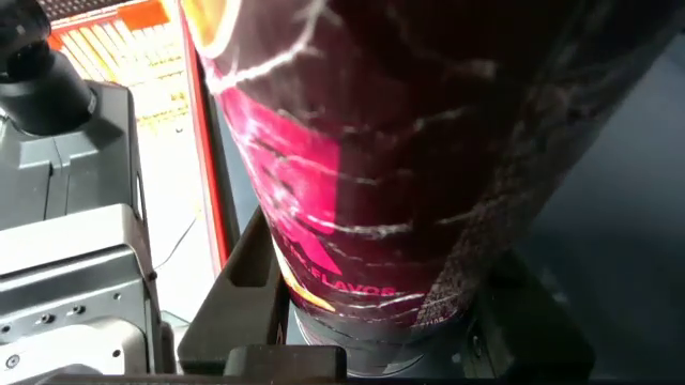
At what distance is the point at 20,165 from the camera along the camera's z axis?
37.5 centimetres

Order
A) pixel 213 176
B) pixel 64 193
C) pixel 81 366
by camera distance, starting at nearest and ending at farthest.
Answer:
pixel 213 176 < pixel 81 366 < pixel 64 193

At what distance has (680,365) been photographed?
15.5 centimetres

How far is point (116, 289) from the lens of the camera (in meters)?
0.340

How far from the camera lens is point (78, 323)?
319mm

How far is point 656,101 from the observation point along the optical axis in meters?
0.223

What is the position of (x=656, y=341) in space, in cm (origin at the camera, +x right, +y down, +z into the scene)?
(14.6, 7.0, 16.0)

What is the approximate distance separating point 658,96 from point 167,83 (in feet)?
2.464

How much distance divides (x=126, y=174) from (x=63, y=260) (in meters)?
0.106

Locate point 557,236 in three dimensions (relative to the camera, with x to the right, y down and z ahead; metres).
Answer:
(0.118, 0.025, 0.189)

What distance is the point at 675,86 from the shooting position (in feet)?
0.741

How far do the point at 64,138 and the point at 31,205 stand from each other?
8.1 centimetres

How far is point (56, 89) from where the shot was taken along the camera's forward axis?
0.364 m

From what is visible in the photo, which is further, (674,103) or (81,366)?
(81,366)

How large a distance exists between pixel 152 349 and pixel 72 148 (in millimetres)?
243

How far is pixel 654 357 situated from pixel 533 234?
0.072 metres

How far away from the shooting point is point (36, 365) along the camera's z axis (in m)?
0.291

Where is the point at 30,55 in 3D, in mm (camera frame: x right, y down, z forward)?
(-303, -134, 341)

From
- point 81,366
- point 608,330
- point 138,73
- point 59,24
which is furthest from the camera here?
point 138,73

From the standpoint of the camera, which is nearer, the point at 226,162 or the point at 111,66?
the point at 226,162

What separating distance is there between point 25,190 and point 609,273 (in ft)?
1.648

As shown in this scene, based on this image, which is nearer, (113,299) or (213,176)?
(213,176)

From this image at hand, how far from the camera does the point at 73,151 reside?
390mm
